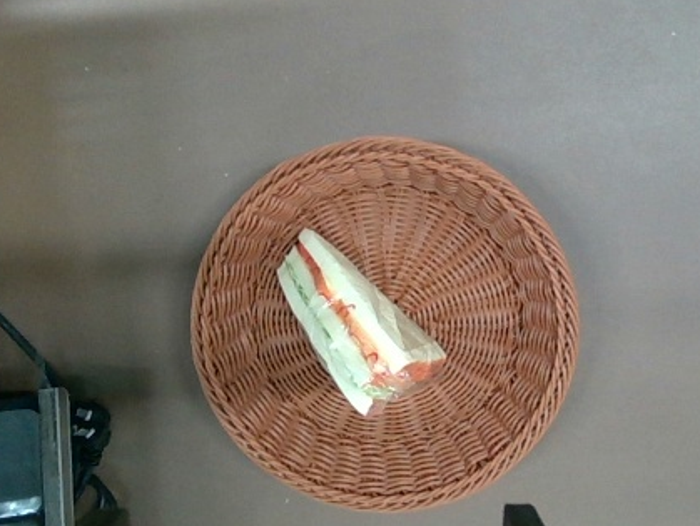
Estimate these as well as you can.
Along the camera's viewing axis, the spot at (284, 525) is 586 mm out.
Along the camera's viewing axis, the spot at (400, 308) is 517 mm out.
Along the camera's viewing axis, the sandwich @ (353, 326) is 438 mm out.
Along the camera's viewing axis, the basket @ (488, 399) is 528 mm out.
Along the camera's viewing axis, the spot at (441, 174) is 470 mm out.
Along the camera's viewing axis, the spot at (30, 478) is 538 mm out.
From the lens, the spot at (199, 142) is about 532 mm away.
